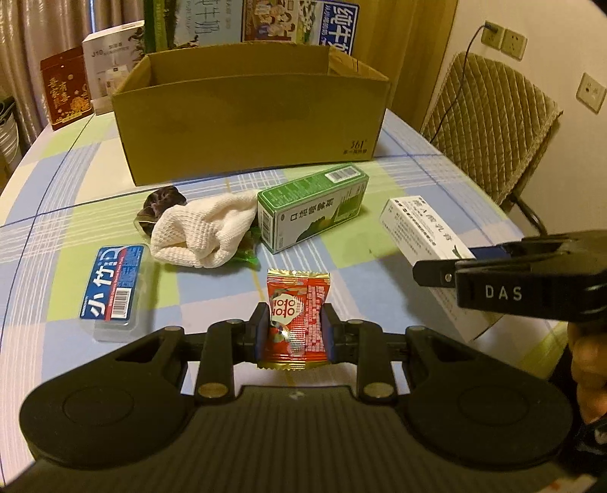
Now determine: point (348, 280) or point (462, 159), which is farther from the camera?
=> Point (462, 159)
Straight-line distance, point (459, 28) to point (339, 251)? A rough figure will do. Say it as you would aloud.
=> One hundred one centimetres
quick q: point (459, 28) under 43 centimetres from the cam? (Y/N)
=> N
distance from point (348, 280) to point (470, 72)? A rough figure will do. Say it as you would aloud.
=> Eighty-seven centimetres
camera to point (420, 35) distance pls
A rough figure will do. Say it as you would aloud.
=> Sixty-nine centimetres
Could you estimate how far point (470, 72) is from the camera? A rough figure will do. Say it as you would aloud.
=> Sixty-six centimetres
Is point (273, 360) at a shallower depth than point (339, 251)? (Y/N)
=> Y
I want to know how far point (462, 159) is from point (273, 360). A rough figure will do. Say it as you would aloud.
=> Ninety-two centimetres
